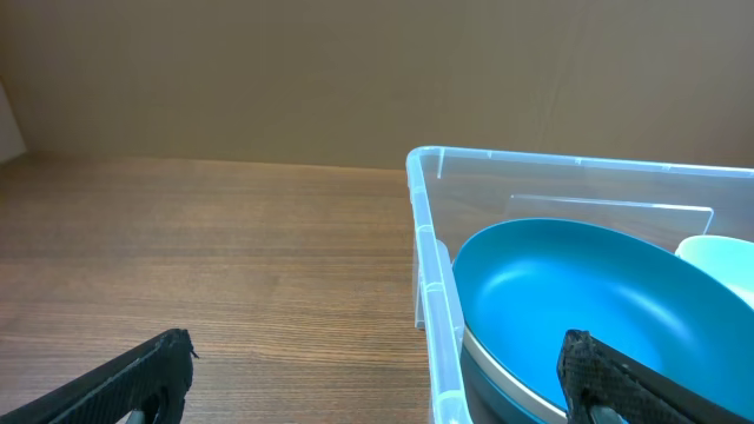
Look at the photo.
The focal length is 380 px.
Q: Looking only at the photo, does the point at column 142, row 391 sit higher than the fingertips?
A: Nope.
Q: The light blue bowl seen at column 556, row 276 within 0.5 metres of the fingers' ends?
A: Yep.
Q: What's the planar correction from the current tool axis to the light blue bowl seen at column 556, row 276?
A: Right 0.159 metres, then down 0.127 metres.
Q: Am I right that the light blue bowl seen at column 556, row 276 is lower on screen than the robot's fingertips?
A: Nope.
